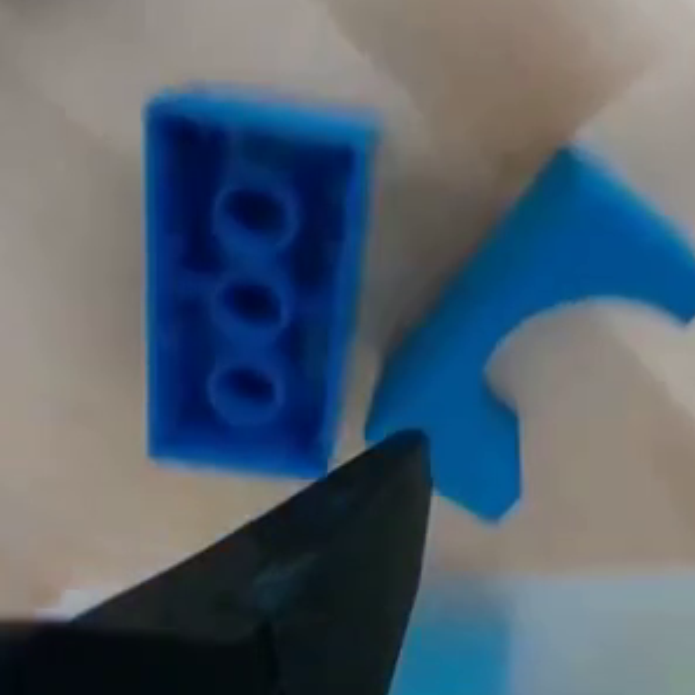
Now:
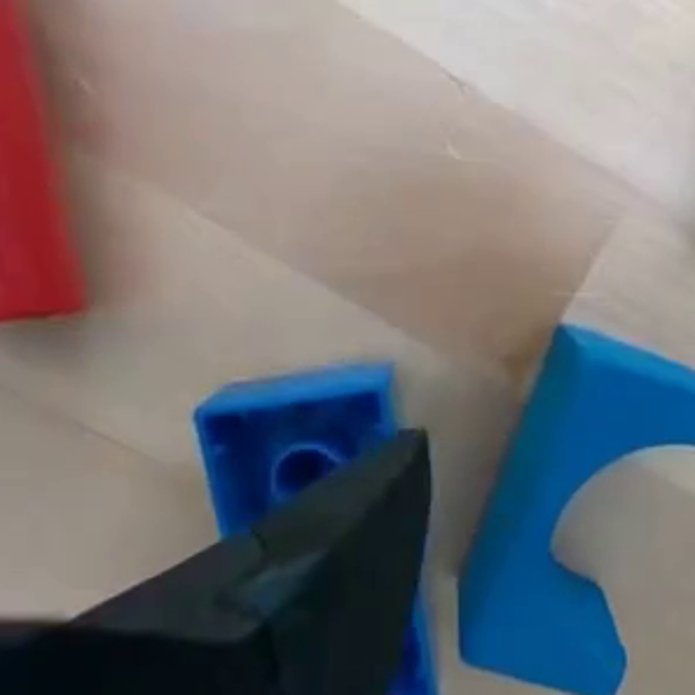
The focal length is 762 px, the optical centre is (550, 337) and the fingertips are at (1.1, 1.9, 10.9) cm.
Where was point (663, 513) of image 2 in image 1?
[603, 366]
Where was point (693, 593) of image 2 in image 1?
[606, 448]
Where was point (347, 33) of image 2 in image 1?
out of view
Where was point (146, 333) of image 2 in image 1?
out of view
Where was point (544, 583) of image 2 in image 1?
[466, 399]
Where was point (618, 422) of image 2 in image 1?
[592, 264]
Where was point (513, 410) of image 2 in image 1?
[489, 215]
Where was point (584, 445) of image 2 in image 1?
[549, 275]
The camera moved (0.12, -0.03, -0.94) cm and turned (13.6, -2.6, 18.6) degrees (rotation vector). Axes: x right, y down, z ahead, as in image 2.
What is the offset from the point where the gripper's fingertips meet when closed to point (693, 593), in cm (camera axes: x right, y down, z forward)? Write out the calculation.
Same point in image 1: (606, 448)
Lens distortion: small, but the shift is too small to rely on once the turn is undone
Depth by eye ≈ 16.9 cm
Right of the camera = (x - centre x) · depth / focal length = (693 - 550) · 16.9 / 762 = 3.2 cm
Down from the camera = (y - centre y) · depth / focal length = (593 - 337) · 16.9 / 762 = 5.7 cm
Offset = (right, down, depth) - fingertips = (3.2, 5.7, 16.9) - (1.1, 1.9, 10.9) = (2.1, 3.8, 6.0) cm
Between the fingers? no
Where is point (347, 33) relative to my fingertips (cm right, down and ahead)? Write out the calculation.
Same point in image 1: out of view, so can't triangulate
Depth by eye ≈ 14.1 cm
Right of the camera = (x - centre x) · depth / focal length = (347 - 550) · 14.1 / 762 = -3.8 cm
Down from the camera = (y - centre y) · depth / focal length = (33 - 337) · 14.1 / 762 = -5.6 cm
Offset = (right, down, depth) - fingertips = (-3.8, -5.6, 14.1) - (1.1, 1.9, 10.9) = (-4.9, -7.5, 3.2) cm
Between the fingers? no
